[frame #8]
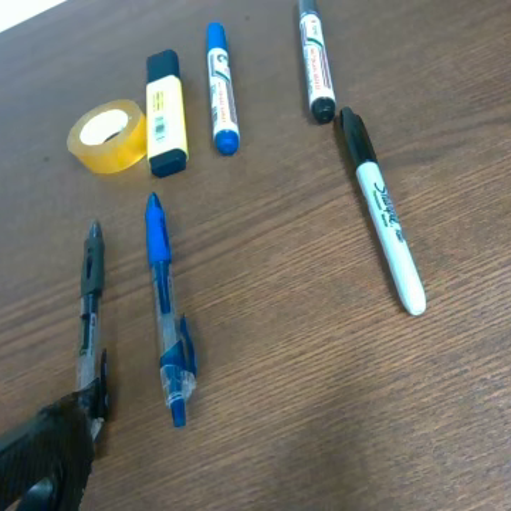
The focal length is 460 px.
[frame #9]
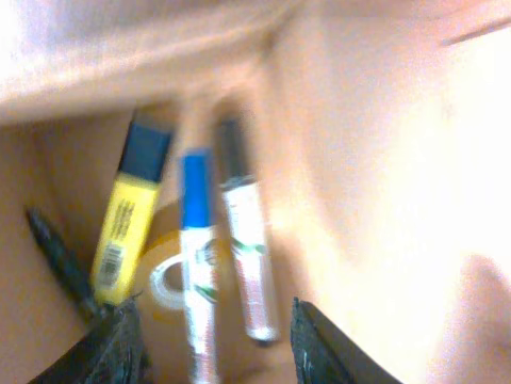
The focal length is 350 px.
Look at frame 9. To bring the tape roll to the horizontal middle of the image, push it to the right.
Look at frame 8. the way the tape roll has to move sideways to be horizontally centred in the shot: right.
